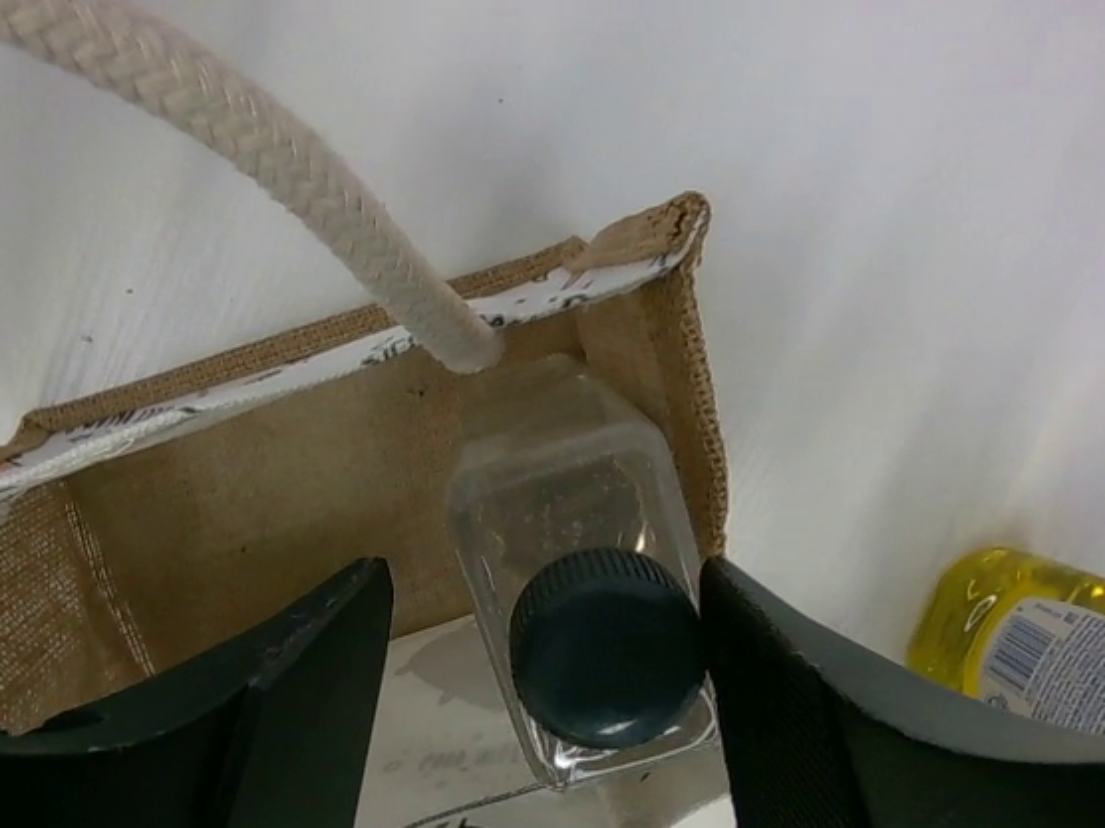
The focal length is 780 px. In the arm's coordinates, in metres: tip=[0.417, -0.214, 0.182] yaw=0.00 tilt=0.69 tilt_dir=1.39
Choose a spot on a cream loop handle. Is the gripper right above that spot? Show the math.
Cream loop handle: at (106, 40)
Where the gripper would land: (538, 577)
Error right in the picture: about -0.050 m
Error up in the picture: about 0.075 m
Picture right, in the arm's axes = (cos(yaw), sin(yaw)) = (cos(0.00), sin(0.00)) = (1.000, 0.000)
Picture up, in the arm's axes = (-sin(yaw), cos(yaw)) = (0.000, 1.000)
Move = error right * picture right + error up * picture up = -0.050 * (1.000, 0.000) + 0.075 * (0.000, 1.000) = (-0.050, 0.075) m
Target = tip + move = (0.417, -0.214) + (-0.050, 0.075) = (0.367, -0.139) m
Length of the move = sqrt((-0.050)^2 + 0.075^2) = 0.090 m
Lined up (within 0.02 m)? 0.090 >= 0.02, so no
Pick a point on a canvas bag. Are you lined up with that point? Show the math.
Canvas bag: at (154, 515)
Where the gripper would land: (538, 577)
Error right in the picture: about -0.126 m
Error up in the picture: about -0.023 m, after correcting for the viewing angle (in raw pixels, the point is above the landing spot)
Picture right, in the arm's axes = (cos(yaw), sin(yaw)) = (cos(0.00), sin(0.00)) = (1.000, 0.000)
Picture up, in the arm's axes = (-sin(yaw), cos(yaw)) = (0.000, 1.000)
Move = error right * picture right + error up * picture up = -0.126 * (1.000, 0.000) + (-0.023) * (0.000, 1.000) = (-0.126, -0.023) m
Target = tip + move = (0.417, -0.214) + (-0.126, -0.023) = (0.291, -0.237) m
Length of the move = sqrt((-0.126)^2 + (-0.023)^2) = 0.128 m
Lined up (within 0.02 m)? 0.128 >= 0.02, so no
